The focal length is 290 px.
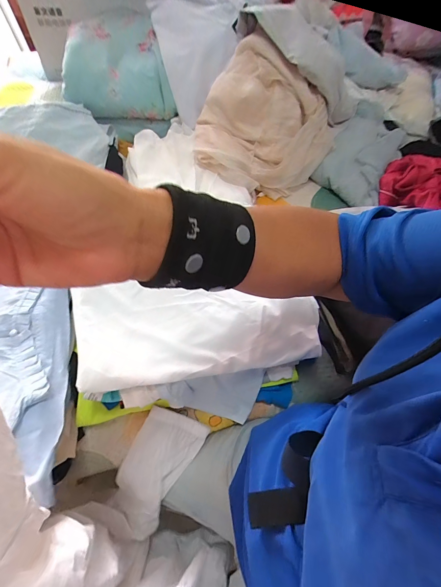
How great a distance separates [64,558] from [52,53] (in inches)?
51.54

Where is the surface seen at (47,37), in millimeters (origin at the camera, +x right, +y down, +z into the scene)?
(-549, -815, 917)

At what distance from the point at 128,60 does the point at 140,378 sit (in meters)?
0.768

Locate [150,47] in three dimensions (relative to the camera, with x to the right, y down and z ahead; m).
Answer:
(-0.178, -0.625, 0.732)

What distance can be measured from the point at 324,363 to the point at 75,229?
478 mm

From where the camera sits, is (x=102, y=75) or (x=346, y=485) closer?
(x=346, y=485)

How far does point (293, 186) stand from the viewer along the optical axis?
72.9 centimetres

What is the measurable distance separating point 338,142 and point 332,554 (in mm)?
829

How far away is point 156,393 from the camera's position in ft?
1.314

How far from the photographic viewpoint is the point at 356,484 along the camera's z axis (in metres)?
0.199

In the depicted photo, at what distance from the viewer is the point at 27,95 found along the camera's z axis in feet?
3.163

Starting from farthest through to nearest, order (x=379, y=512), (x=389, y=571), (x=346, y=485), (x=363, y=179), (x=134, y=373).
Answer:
(x=363, y=179) → (x=134, y=373) → (x=346, y=485) → (x=379, y=512) → (x=389, y=571)

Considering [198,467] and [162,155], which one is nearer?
[198,467]

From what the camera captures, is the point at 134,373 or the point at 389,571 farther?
the point at 134,373

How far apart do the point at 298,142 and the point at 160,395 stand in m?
0.653

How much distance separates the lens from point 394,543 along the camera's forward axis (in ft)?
0.520

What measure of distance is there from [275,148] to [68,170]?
677mm

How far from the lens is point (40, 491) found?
31.3cm

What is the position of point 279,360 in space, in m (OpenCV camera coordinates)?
(0.086, 0.097, 0.420)

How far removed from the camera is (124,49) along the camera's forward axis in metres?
0.717

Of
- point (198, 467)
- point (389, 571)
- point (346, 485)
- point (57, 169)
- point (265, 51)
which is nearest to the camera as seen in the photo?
point (57, 169)

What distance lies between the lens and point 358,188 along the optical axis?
69.0 centimetres

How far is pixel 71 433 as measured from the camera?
1.428 ft
